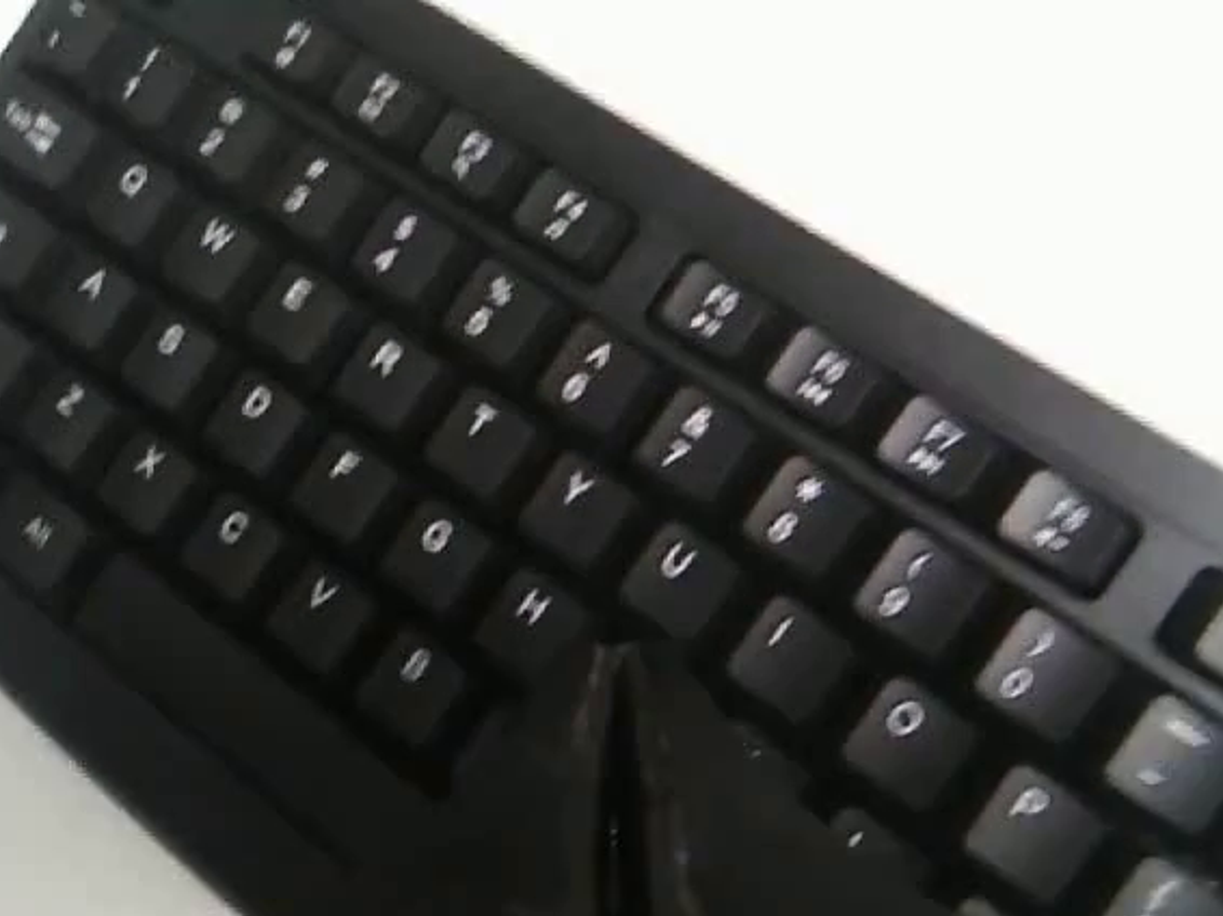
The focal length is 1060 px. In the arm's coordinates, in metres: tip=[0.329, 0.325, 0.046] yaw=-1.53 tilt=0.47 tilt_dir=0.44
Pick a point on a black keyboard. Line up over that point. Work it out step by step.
Black keyboard: pixel (357, 383)
Where the gripper would land: (657, 724)
Gap right in the picture ≈ -0.050 m
Gap up in the picture ≈ 0.052 m
Picture right, in the arm's axes = (cos(yaw), sin(yaw)) = (cos(-1.53), sin(-1.53)) = (0.041, -0.999)
Picture up, in the arm's axes = (-sin(yaw), cos(yaw)) = (0.999, 0.041)
Move = gap right × picture right + gap up × picture up = -0.050 × (0.041, -0.999) + 0.052 × (0.999, 0.041) = (0.050, 0.052) m
New position = tip + move = (0.329, 0.325) + (0.050, 0.052) = (0.379, 0.377) m
Distance to move = √(0.050² + 0.052²) = 0.072 m
Lined up before moving (within 0.02 m)? 0.072 ≥ 0.02, so no
